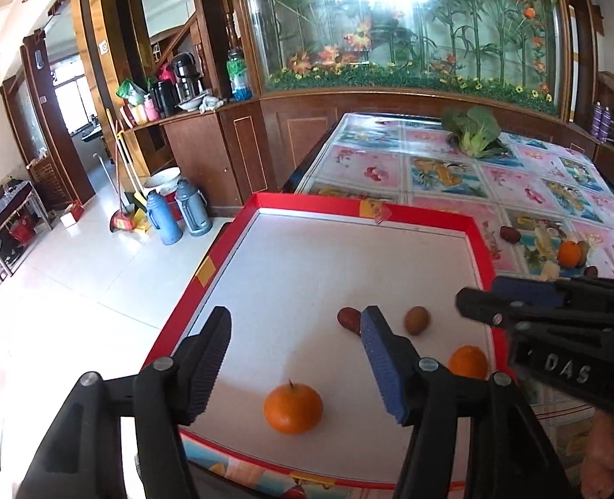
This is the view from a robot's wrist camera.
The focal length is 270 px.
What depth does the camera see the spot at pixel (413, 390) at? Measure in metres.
0.068 m.

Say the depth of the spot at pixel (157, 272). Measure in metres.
1.390 m.

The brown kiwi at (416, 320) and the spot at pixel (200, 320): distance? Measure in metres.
0.178 m.

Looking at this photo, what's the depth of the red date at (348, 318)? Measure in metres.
0.199 m.

